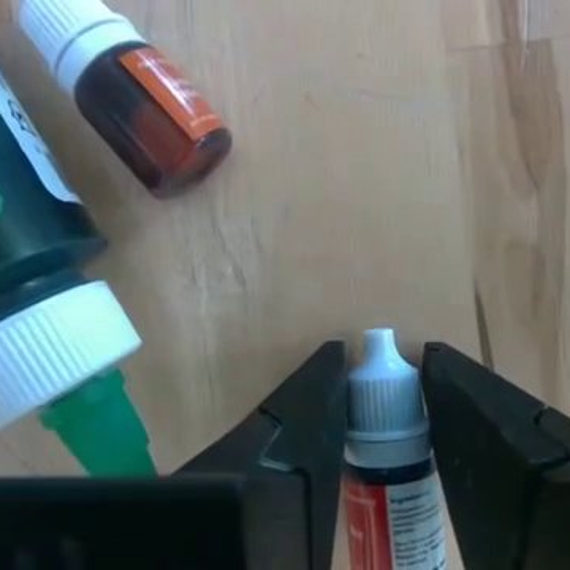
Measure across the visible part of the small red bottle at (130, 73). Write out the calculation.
True span: about 1.7 cm
Endpoints: (84, 115), (156, 51)
Span in pixels = sqrt((156 - 84)^2 + (115 - 51)^2) = 96 px
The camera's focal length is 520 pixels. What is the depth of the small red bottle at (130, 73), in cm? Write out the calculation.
Distance = focal length * true span / span in pixels = 520 * 1.7 / 96 = 9.2 cm
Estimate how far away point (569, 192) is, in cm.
10.8
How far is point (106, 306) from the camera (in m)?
0.081
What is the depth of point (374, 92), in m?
0.105
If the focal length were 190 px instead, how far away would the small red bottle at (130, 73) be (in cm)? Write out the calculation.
Distance = focal length * true span / span in pixels = 190 * 1.7 / 96 = 3.4 cm
